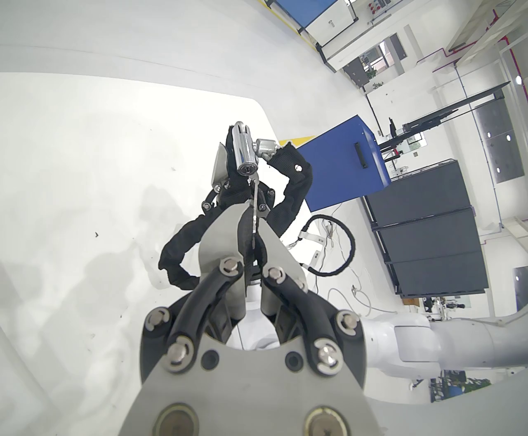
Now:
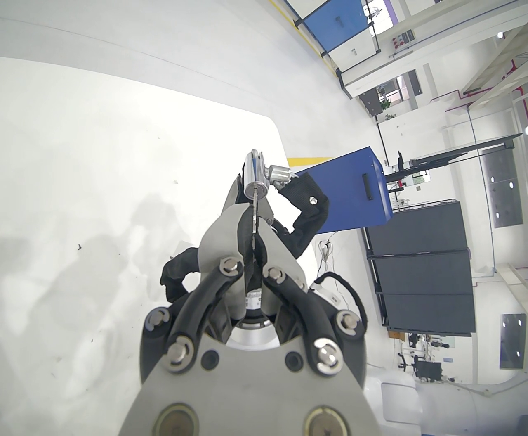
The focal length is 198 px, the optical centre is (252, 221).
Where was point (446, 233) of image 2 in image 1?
[448, 194]
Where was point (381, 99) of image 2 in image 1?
[366, 68]
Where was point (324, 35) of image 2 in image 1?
[299, 11]
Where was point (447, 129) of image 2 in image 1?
[437, 90]
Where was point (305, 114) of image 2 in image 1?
[290, 95]
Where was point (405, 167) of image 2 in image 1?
[398, 133]
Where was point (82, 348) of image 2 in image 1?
[112, 324]
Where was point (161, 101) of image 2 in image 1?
[147, 96]
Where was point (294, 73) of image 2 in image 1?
[273, 54]
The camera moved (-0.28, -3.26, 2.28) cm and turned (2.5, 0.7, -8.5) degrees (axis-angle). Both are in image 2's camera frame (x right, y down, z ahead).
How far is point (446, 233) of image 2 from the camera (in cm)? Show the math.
In image 1: (448, 194)
Lens distortion: too large to triangulate
Depth ≈ 308.2 cm
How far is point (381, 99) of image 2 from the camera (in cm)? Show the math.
In image 1: (366, 68)
Lens distortion: too large to triangulate
Depth ≈ 537.7 cm
